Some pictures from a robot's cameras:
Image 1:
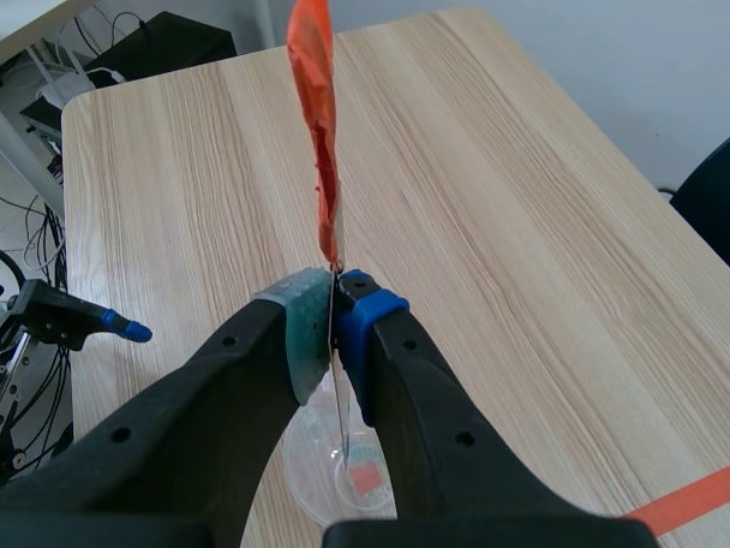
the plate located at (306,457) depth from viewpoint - 37.2cm
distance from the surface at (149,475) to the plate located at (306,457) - 33.3cm
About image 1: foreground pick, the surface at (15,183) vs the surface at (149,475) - the surface at (149,475)
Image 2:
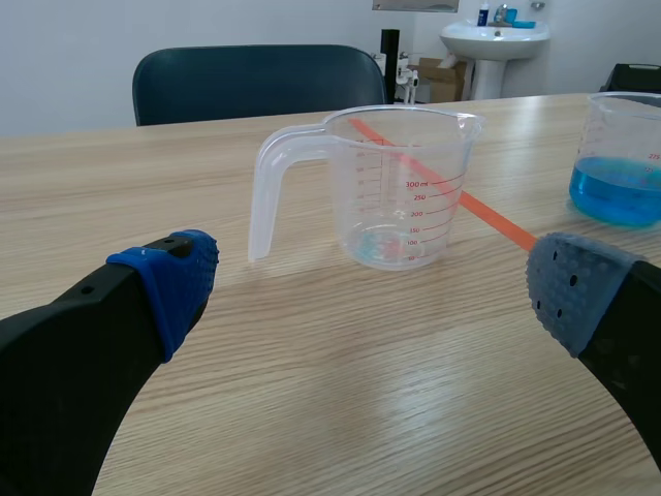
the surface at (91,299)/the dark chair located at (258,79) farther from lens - the dark chair located at (258,79)
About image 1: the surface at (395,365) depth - 8.4cm
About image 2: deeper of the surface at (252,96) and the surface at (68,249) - the surface at (252,96)
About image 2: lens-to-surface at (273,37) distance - 161.7cm
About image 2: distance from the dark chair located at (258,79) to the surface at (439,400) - 65.5cm
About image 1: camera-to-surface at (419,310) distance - 43.7cm
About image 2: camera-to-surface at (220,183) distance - 39.1cm
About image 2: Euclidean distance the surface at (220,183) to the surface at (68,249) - 14.6cm
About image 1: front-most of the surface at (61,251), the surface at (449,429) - the surface at (449,429)
